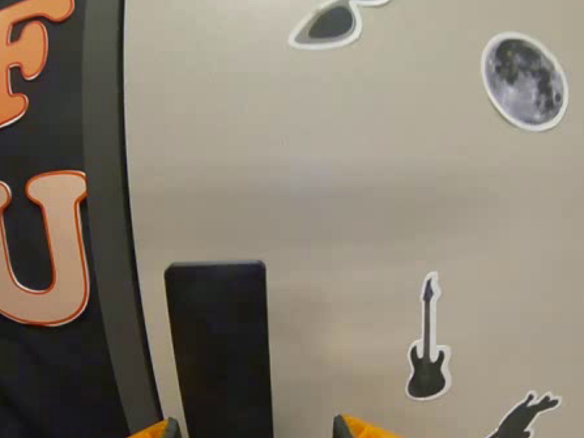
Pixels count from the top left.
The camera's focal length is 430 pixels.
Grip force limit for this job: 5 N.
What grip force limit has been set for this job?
5 N.
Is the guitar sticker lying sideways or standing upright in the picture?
It is standing nearly upright, with its neck pointing up.
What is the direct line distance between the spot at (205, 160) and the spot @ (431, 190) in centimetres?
around 8.9 cm
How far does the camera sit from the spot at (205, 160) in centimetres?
around 16.0 cm
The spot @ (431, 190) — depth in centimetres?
around 16.5 cm
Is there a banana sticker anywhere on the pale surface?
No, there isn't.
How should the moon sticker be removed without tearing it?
Lift one edge gently and peel it back slowly.
